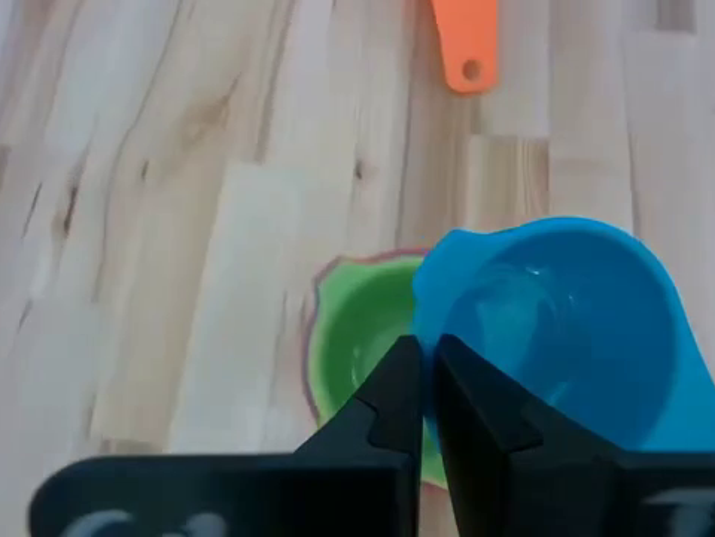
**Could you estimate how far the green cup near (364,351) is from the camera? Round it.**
19 cm

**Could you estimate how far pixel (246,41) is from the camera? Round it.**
30 cm

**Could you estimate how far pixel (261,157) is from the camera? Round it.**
27 cm

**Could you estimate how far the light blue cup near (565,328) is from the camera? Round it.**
13 cm

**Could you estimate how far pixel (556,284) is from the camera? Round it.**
13 cm

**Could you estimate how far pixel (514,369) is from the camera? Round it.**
13 cm

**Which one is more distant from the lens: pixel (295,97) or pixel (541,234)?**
pixel (295,97)

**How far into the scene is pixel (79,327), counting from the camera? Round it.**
25 cm

